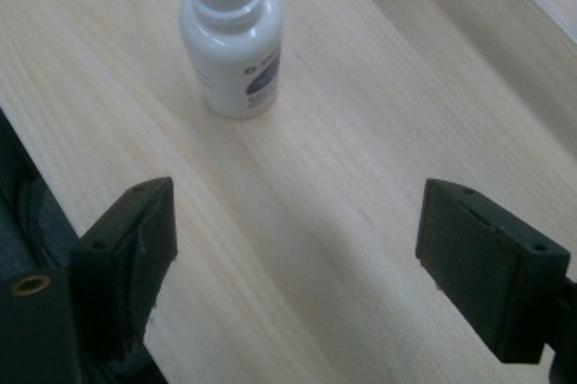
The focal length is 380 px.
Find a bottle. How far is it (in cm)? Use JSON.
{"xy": [232, 46], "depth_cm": 10.3}
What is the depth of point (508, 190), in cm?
14.8
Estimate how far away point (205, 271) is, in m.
0.140
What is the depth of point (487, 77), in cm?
15.6
